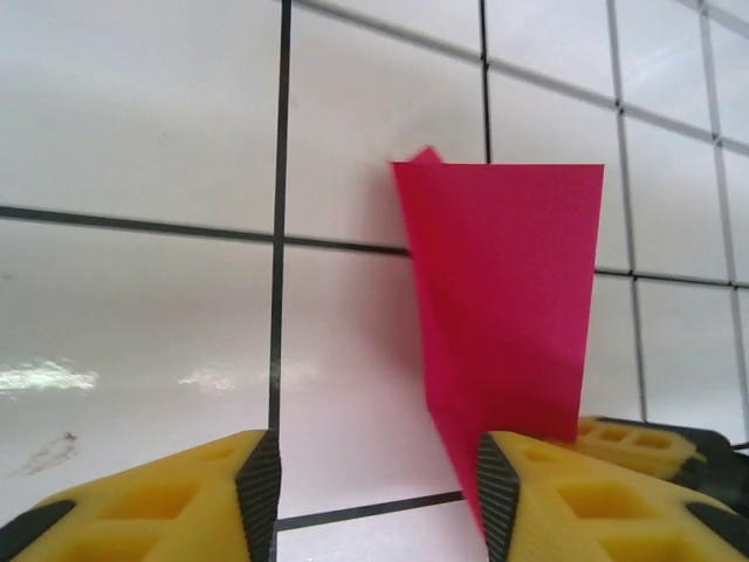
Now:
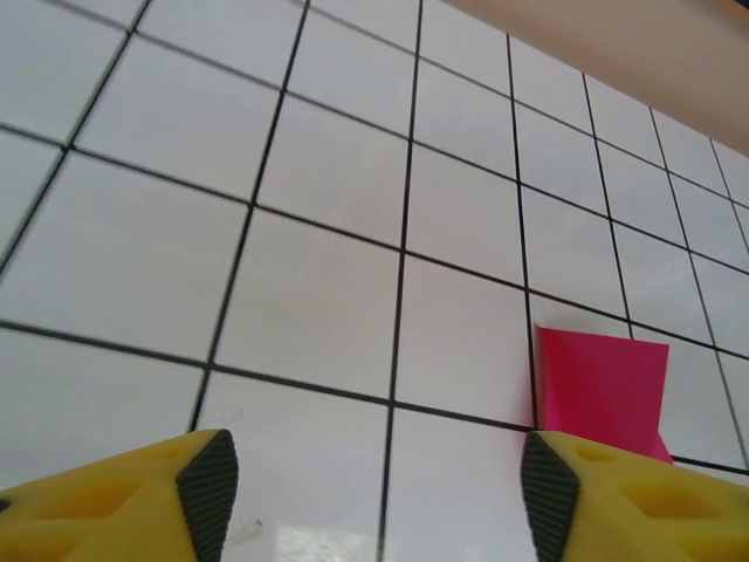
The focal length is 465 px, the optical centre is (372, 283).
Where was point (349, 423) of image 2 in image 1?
[210, 275]
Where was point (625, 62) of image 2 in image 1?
out of view
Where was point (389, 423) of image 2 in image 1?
[276, 269]
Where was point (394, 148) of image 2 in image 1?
out of view
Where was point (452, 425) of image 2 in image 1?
[374, 263]
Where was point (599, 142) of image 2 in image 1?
out of view
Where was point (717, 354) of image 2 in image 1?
[719, 147]
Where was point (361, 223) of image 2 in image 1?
out of view
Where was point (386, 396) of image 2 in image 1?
[270, 230]
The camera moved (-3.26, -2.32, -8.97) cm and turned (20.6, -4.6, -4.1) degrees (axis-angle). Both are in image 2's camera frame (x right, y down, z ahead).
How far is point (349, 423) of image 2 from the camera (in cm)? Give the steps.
Match in image 1: (210, 275)
Lens distortion: small
With the camera's turn undone = (210, 275) rotated by (-20.6, 4.6, 4.1) degrees = (238, 436)
Parallax in x = 238 - 349 = -111 px
Pixels from centre = 238 - 372 = -134 px
Depth = (focal length · move right - pixels from centre · move ahead) / parallax = (465 · (-3.26) - (-134) · (-8.97)) / (-111) = (-1515.9 - 1201.98) / (-111) = -2717.88 / (-111) = 24.5 cm
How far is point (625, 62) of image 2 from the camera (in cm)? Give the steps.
Match in image 1: out of view, so can't triangulate
Depth by eye ≈ 51.5 cm
